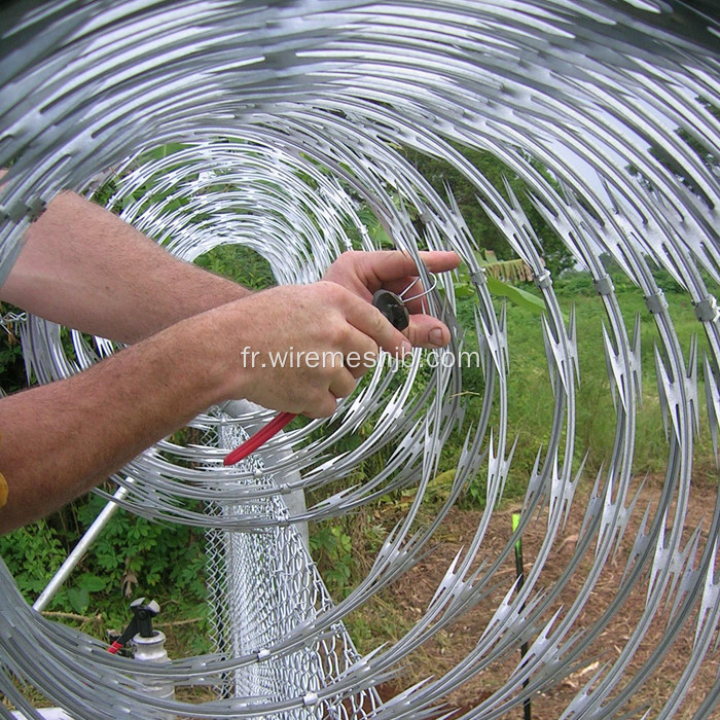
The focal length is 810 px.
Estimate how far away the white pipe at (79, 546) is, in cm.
106.2
